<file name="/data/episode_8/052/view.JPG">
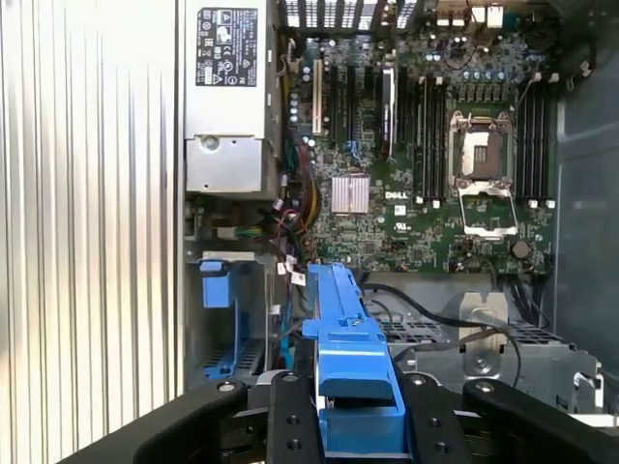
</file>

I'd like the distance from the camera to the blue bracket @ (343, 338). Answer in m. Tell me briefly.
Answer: 0.120 m, roughly.
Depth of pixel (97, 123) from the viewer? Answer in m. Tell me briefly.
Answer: That's 0.331 m.
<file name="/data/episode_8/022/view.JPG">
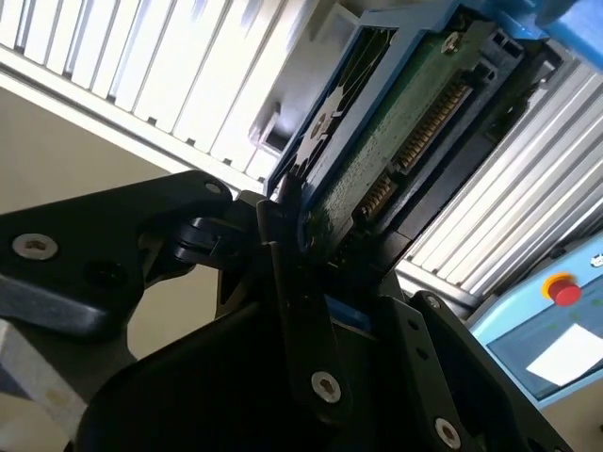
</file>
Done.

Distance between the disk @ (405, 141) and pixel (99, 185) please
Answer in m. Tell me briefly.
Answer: It's about 0.377 m.
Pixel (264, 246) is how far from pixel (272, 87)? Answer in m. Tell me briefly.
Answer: Straight line: 0.269 m.
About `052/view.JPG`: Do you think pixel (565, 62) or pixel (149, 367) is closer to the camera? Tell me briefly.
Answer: Looks like pixel (149, 367).
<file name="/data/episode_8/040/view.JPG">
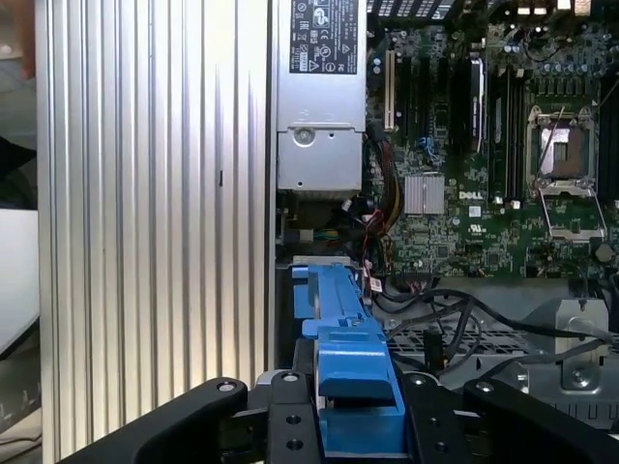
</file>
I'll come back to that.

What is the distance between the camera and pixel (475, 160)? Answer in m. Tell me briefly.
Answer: Pixel (475, 160) sits about 0.438 m away.
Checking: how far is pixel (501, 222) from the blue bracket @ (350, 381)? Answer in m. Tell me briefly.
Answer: 0.404 m
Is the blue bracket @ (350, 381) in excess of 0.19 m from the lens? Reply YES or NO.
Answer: NO.
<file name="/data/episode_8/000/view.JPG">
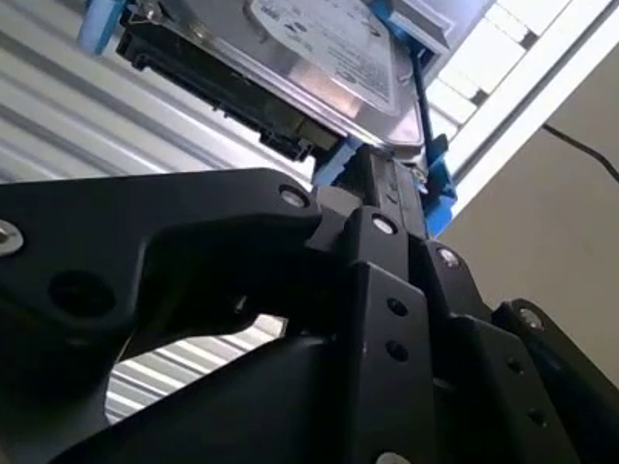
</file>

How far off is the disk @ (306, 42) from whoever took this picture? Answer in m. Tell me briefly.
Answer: Roughly 0.195 m from the viewpoint.
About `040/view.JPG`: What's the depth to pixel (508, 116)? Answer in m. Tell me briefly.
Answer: 0.431 m.
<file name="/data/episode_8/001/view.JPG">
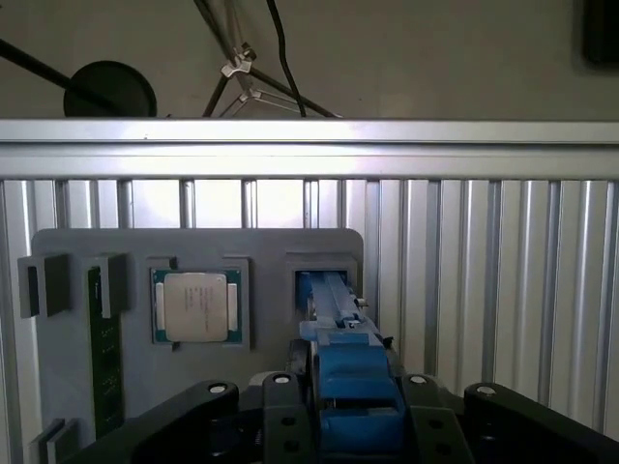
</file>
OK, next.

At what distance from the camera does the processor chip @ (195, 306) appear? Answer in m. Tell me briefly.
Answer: It's roughly 0.227 m from the lens.
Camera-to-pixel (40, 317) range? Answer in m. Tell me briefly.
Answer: Its depth is about 0.236 m.
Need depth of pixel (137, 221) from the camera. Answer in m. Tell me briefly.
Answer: That's 0.242 m.
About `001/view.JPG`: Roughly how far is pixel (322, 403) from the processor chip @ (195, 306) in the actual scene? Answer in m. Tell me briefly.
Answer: 0.140 m or so.
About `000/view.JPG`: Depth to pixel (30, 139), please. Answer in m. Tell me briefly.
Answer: 0.357 m from the camera.
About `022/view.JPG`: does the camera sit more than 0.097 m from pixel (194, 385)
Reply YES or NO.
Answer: NO.
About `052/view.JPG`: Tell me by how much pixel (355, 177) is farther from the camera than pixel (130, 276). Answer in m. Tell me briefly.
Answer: Pixel (355, 177) sits 0.134 m further back.
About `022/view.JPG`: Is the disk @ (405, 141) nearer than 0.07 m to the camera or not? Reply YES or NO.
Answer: NO.
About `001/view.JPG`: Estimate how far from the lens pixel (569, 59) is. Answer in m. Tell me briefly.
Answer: Close to 1.050 m.
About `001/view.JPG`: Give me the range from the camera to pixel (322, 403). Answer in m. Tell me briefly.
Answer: It's 0.106 m away.
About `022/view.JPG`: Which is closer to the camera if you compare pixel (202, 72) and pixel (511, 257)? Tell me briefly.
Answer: That's pixel (202, 72).
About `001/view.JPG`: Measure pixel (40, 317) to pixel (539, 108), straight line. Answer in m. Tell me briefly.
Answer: Just about 1.224 m.
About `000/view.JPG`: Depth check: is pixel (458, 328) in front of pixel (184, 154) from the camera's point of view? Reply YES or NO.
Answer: YES.
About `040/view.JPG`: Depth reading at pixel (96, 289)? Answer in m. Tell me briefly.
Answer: Roughly 0.485 m.
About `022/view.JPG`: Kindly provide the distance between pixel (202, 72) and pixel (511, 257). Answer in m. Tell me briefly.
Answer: Close to 0.396 m.
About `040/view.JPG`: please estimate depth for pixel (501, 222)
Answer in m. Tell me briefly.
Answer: It's 0.440 m away.
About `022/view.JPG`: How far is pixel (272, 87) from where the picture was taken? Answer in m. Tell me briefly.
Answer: 0.337 m.
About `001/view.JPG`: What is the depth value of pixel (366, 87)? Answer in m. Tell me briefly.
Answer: Roughly 1.035 m from the viewpoint.
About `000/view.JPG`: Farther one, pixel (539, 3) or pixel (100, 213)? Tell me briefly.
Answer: Farther: pixel (539, 3)
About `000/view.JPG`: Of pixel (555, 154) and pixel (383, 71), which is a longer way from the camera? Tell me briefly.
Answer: Pixel (555, 154) is further.
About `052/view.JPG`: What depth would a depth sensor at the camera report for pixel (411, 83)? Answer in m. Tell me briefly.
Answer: It's about 0.461 m away.
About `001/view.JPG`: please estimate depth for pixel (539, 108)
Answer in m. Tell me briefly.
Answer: It's about 1.056 m away.
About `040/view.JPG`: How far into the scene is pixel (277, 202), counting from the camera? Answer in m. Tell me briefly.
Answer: I'd estimate 0.315 m.
